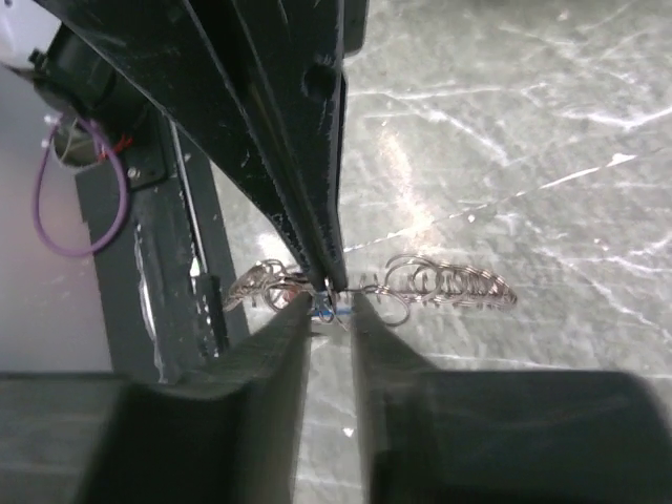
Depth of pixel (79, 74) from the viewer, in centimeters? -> 38.4cm
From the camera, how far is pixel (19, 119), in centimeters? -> 52.8cm
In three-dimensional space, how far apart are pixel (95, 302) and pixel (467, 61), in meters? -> 0.500m
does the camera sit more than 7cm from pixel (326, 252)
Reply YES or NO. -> YES
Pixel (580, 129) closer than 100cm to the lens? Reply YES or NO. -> YES
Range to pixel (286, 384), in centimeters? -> 8.4cm
